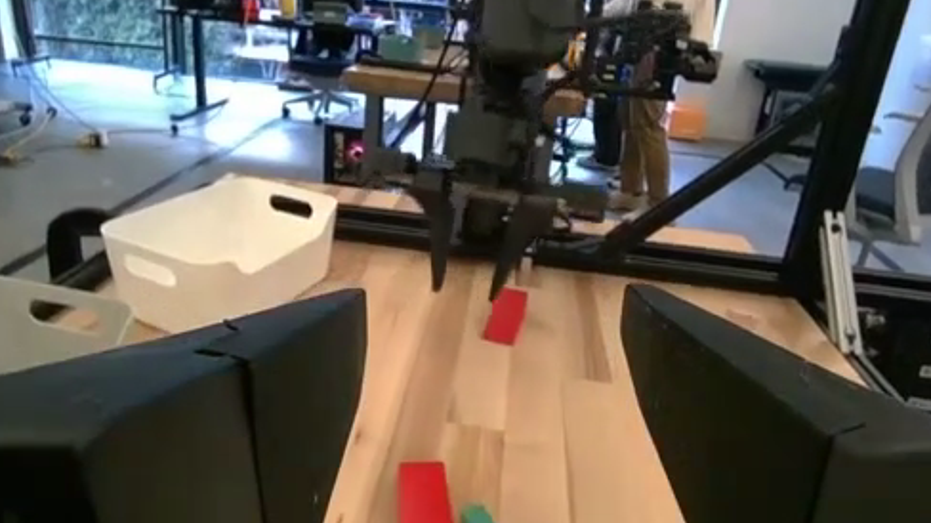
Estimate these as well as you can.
lateral move to align with the red block at (424,508) (centimeters; positive means right)	-1.9
Aim at the red block at (424,508) image vertical direction	down
the red block at (424,508) along-axis distance ahead of gripper (centimeters)	18.5
